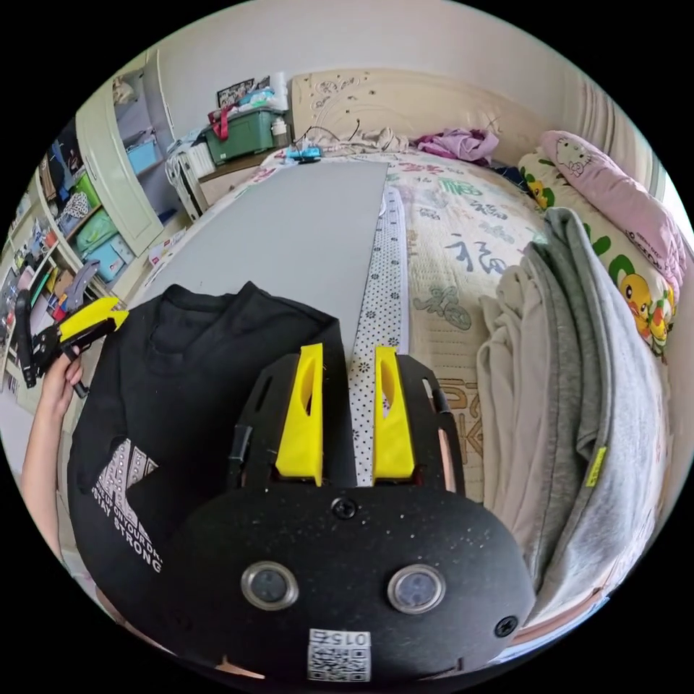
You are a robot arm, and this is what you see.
Euclidean distance the spot at (255, 190) to the spot at (480, 409) (m) ... 0.77
Euclidean distance the spot at (211, 449) to the spot at (377, 217) (m) ... 0.41
Euclidean distance the spot at (489, 373) to the spot at (507, 439) (m) ... 0.06
farther from viewpoint the spot at (377, 217) vs the spot at (255, 190) ... spot at (255, 190)
the spot at (507, 439) z-depth (m) ... 0.13
the spot at (480, 409) depth from viewpoint (m) ... 0.16
the spot at (463, 374) camera range (m) ... 0.18
the spot at (211, 449) depth value (m) ... 0.15
